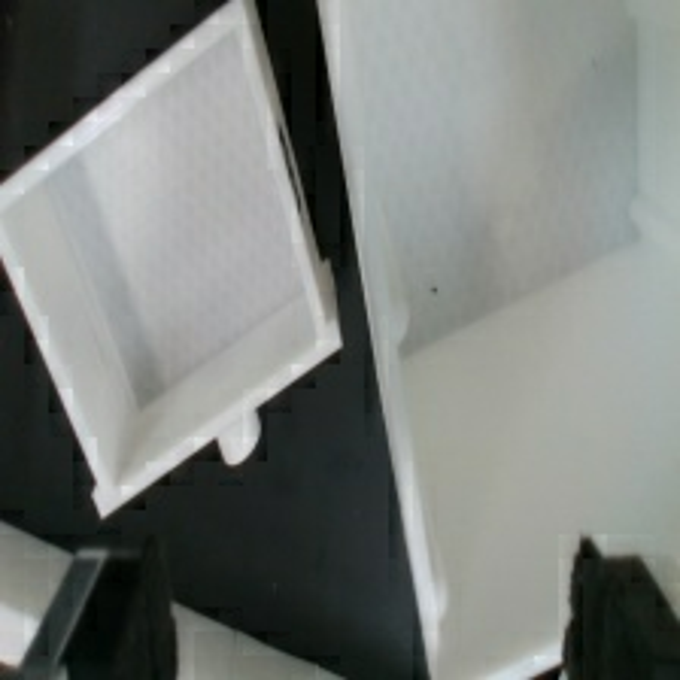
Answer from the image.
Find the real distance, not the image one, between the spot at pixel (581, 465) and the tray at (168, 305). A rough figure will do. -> 178 mm.
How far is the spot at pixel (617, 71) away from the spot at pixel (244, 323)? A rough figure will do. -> 169 mm.
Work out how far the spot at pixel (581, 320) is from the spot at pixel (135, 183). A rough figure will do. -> 188 mm.
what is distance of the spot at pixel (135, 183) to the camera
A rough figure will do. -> 213 mm.
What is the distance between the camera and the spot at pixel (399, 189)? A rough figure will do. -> 189 mm.
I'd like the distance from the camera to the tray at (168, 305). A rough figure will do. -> 227 mm.
